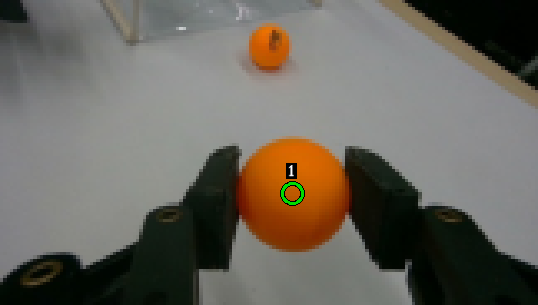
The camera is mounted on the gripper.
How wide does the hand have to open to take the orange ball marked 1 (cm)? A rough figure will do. 4
